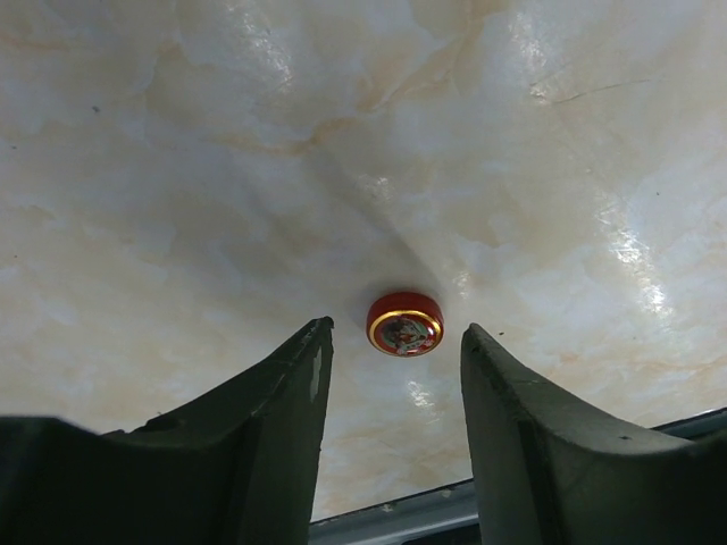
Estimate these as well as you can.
- Checking: how far is the small round red tin seen at x=403, y=323 from my camera right now?
- Somewhere near 16.0 centimeters.
- Work out how far pixel x=415, y=508 is from the camera's viewpoint.
- Roughly 27.9 centimeters from the viewpoint.
- how far away is pixel x=458, y=413 from the camera in this shot
- Roughly 20.9 centimeters.
